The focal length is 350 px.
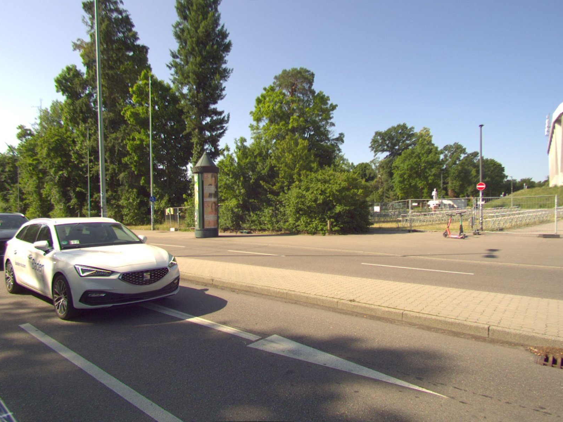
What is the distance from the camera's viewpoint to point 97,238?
6.64 m

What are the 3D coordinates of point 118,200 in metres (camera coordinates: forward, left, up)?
(40.05, 19.18, 1.23)

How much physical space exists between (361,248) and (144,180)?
28832mm

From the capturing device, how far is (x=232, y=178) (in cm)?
2579

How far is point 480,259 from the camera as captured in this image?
483 inches

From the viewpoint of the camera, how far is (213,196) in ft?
71.9

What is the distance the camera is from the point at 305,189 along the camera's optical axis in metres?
22.7

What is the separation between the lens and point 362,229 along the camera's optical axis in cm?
2282

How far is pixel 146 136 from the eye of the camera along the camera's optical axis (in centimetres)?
3524

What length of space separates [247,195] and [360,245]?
38.1 ft

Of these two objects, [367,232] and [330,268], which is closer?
[330,268]

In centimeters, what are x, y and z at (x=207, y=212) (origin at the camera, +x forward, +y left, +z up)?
(2167, 465, -9)

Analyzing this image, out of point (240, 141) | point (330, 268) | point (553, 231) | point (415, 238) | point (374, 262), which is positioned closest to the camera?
point (330, 268)

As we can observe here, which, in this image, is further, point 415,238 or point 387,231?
point 387,231

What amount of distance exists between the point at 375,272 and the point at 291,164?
16.3m

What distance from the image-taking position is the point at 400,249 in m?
14.9

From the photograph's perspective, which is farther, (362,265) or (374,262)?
(374,262)

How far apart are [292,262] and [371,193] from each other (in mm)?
13126

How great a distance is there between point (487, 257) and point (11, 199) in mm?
90531

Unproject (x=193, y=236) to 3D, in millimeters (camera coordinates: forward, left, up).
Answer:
(24826, 6320, -1769)

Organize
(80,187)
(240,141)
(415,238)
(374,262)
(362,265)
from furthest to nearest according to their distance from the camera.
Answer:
(80,187)
(240,141)
(415,238)
(374,262)
(362,265)

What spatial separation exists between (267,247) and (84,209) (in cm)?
3899

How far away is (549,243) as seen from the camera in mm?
15699
